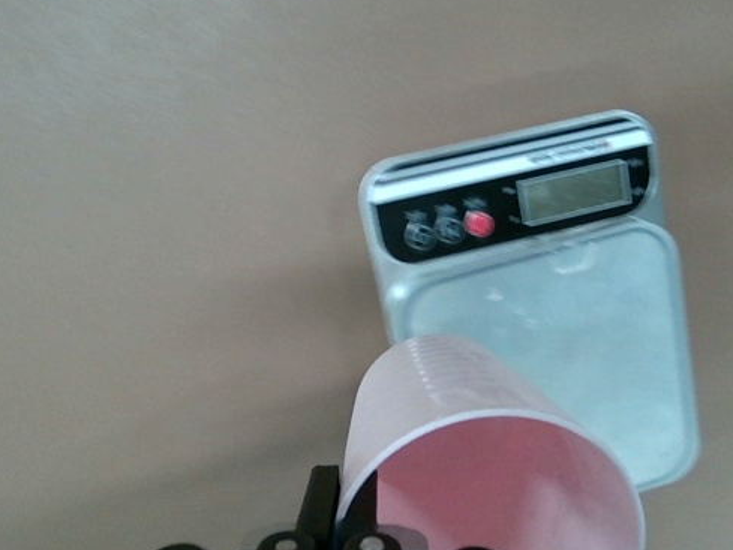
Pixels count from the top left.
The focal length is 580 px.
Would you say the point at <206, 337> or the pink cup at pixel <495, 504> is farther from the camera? the point at <206, 337>
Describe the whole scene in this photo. A digital scale with a black control panel lies on a plain brownish surface. A pale pink cup is in front of it, its open mouth facing the camera, with black gripper parts at the bottom edge of the view.
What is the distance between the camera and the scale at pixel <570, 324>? ~28.0 centimetres
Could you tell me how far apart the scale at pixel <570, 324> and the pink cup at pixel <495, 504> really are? ~11.7 centimetres
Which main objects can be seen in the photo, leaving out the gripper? A digital scale and a pink cup
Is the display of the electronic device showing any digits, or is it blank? It looks blank
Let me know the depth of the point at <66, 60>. ~26.1 centimetres
